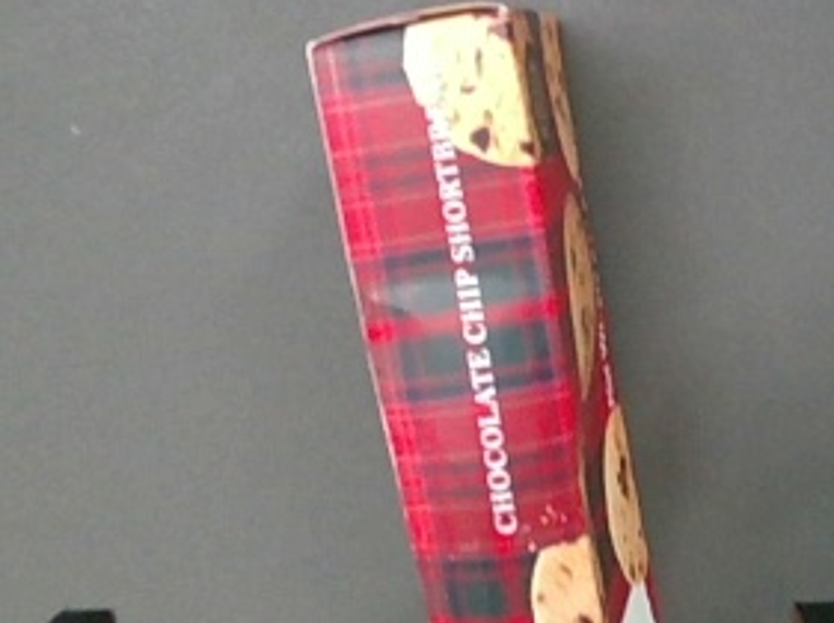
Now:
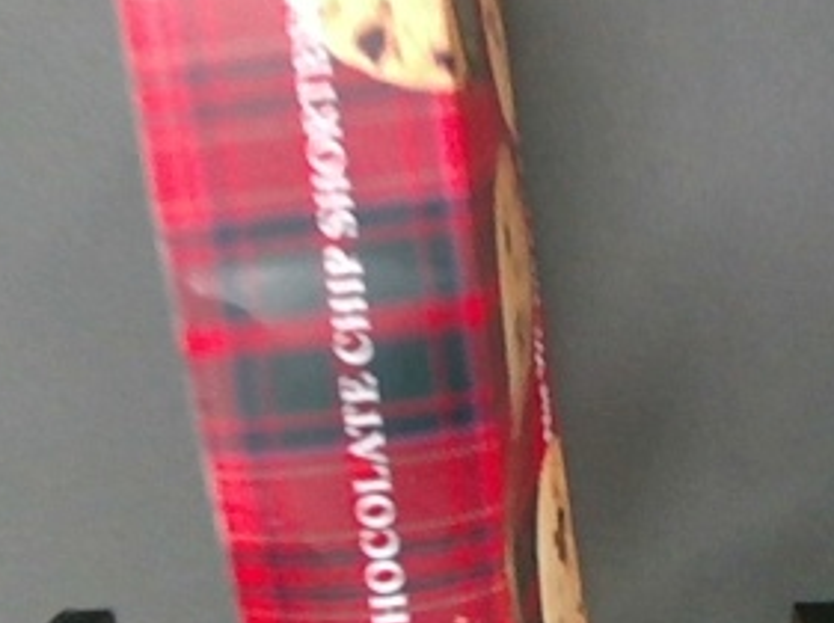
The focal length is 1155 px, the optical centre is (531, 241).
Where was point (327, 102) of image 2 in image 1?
[454, 176]
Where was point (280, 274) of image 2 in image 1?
[427, 287]
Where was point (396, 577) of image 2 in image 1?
[505, 480]
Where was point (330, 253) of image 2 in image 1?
[459, 273]
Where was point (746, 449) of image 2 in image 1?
[762, 411]
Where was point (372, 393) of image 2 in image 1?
[487, 361]
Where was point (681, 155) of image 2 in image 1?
[704, 192]
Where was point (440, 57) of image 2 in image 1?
[524, 146]
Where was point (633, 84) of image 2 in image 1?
[666, 140]
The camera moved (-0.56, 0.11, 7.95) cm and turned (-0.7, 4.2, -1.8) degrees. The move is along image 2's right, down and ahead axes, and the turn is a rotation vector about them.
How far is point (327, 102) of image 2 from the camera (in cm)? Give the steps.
In image 1: (454, 176)
Lens distortion: small
With the camera's turn undone = (454, 176) rotated by (0.7, -4.2, 1.8) degrees = (371, 158)
Shift in y = 158 - 102 = 56 px
Pixels from centre = 158 - 241 = -83 px
Depth = (focal length * move down - pixels from centre * move ahead) / shift = (1155 * 0.11 - (-83) * 7.95) / 56 = (127.05 - (-659.85)) / 56 = 786.9 / 56 = 14.1 cm
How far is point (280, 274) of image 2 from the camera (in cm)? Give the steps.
In image 1: (427, 287)
Lens distortion: small
With the camera's turn undone = (427, 287) rotated by (0.7, -4.2, 1.8) degrees = (340, 269)
Shift in x = 340 - 280 = 60 px
Pixels from centre = 340 - 531 = -191 px
Depth = (focal length * move right - pixels from centre * move ahead) / shift = (1155 * (-0.56) - (-191) * 7.95) / 60 = (-646.8 - (-1518.45)) / 60 = 871.65 / 60 = 14.5 cm
